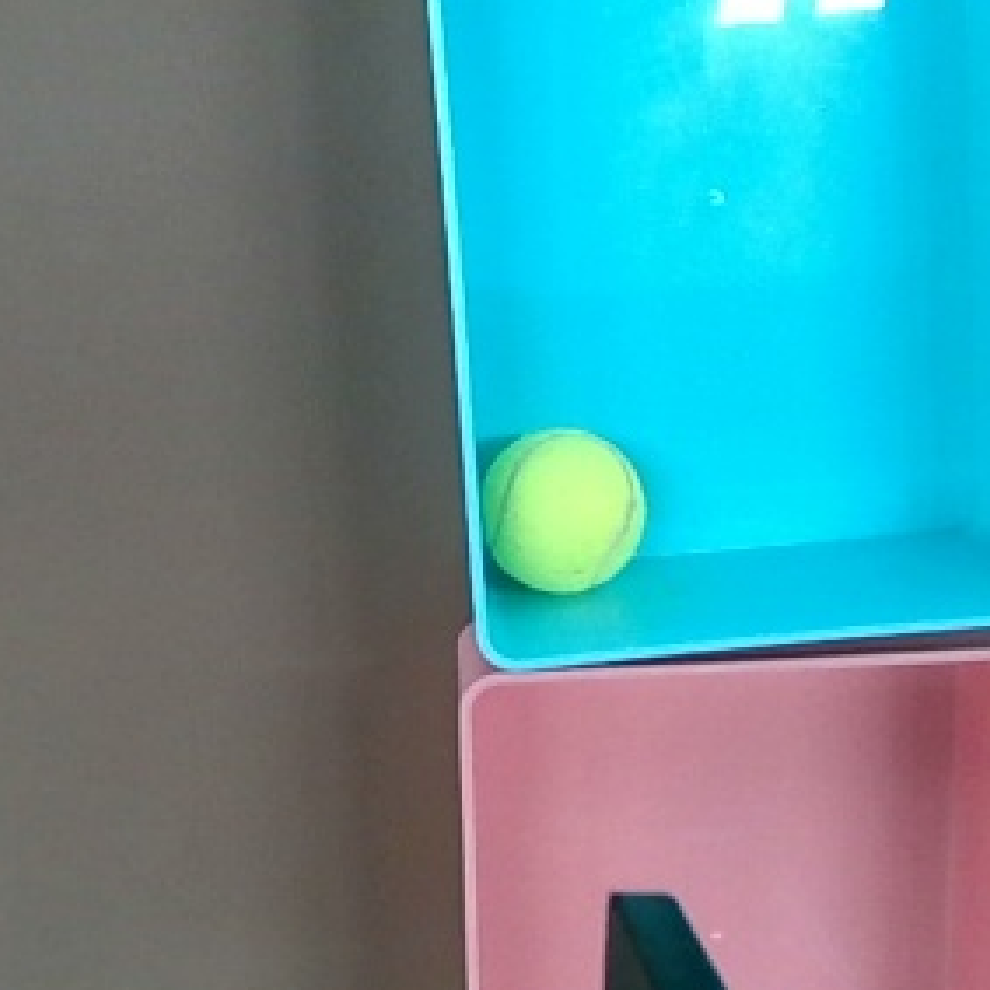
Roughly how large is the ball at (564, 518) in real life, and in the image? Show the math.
Actual size ≈ 6.7 cm
Edges: (564, 428), (564, 596)
Size in pixels = 596 − 428 = 168 px
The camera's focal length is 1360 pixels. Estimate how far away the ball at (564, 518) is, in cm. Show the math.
Distance = focal length × actual size / size in pixels = 1360 × 6.7 / 168 = 54.2 cm
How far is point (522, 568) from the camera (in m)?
0.541
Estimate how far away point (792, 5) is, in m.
0.554
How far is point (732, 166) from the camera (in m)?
0.563
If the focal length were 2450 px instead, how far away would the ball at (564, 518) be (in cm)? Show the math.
Distance = focal length × actual size / size in pixels = 2450 × 6.7 / 168 = 97.7 cm
